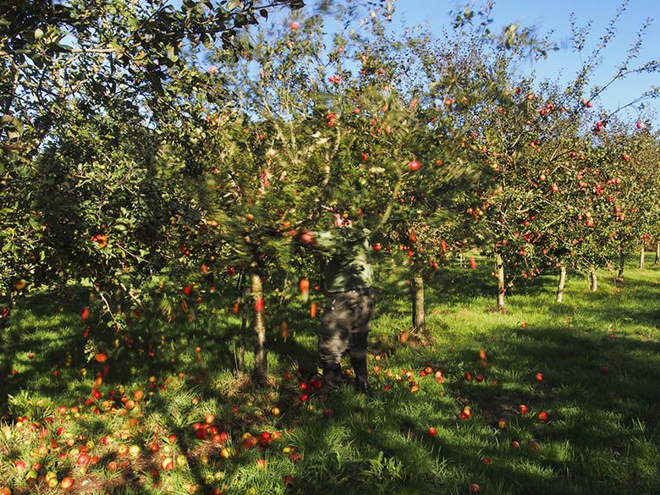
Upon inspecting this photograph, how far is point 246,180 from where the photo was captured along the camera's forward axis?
4363mm

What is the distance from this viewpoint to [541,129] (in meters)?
7.61

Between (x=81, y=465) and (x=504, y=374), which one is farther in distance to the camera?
(x=504, y=374)

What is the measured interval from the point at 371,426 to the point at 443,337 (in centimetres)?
420

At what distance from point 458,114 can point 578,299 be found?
31.3ft

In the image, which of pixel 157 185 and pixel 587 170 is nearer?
pixel 157 185

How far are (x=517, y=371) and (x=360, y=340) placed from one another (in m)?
2.66

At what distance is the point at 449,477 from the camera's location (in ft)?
13.1

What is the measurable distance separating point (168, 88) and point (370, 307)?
10.6 feet

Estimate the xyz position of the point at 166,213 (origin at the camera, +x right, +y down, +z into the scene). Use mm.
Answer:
(-1451, -300, 4156)

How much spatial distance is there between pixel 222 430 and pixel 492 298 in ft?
31.4

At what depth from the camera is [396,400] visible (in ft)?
18.3

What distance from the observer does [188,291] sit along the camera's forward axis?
527cm

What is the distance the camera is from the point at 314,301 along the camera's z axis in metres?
10.9

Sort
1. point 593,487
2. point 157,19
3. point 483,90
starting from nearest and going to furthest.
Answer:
1. point 157,19
2. point 593,487
3. point 483,90

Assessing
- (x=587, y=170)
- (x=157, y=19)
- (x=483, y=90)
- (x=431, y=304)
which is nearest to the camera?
(x=157, y=19)

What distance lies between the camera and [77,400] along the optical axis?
582cm

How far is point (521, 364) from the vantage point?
7188 mm

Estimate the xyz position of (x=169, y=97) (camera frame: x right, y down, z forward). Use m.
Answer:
(-1.49, -1.40, 4.37)

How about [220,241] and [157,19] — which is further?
[220,241]

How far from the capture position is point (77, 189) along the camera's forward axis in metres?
3.83

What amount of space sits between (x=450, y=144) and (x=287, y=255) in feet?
7.76

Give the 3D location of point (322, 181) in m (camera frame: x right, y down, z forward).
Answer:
(-0.07, -0.60, 4.26)
